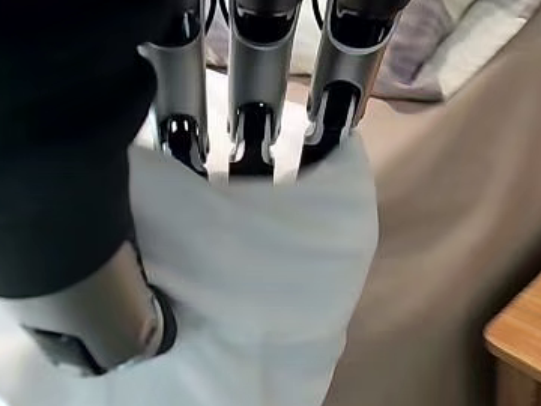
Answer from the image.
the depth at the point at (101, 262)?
Maybe 3.0 in.
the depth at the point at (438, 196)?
Maybe 16.6 in.
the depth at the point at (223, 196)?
Maybe 5.1 in.
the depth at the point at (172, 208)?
Maybe 4.9 in.
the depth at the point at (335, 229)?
Maybe 5.6 in.
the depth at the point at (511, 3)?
Maybe 18.1 in.
